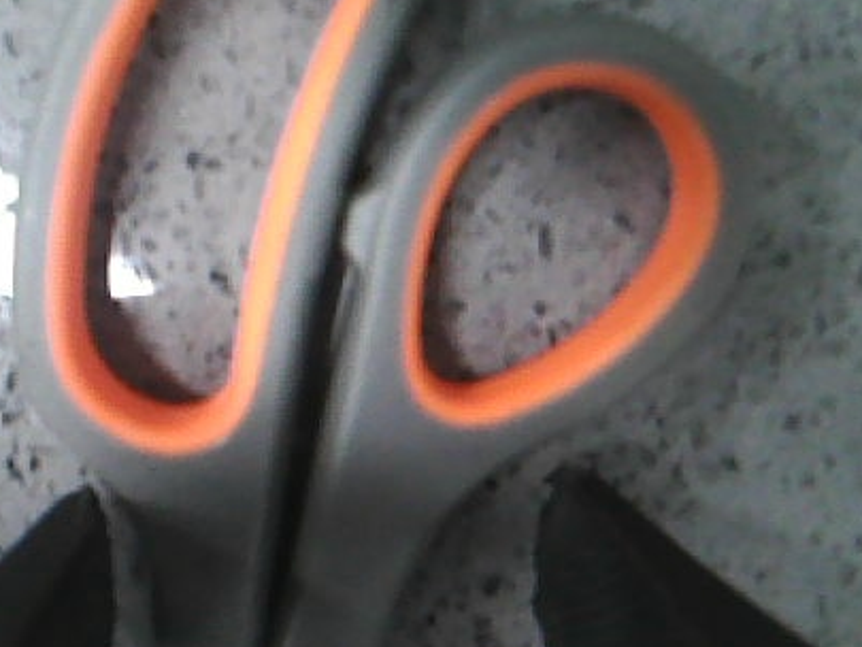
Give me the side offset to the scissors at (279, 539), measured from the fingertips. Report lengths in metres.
0.007 m to the left
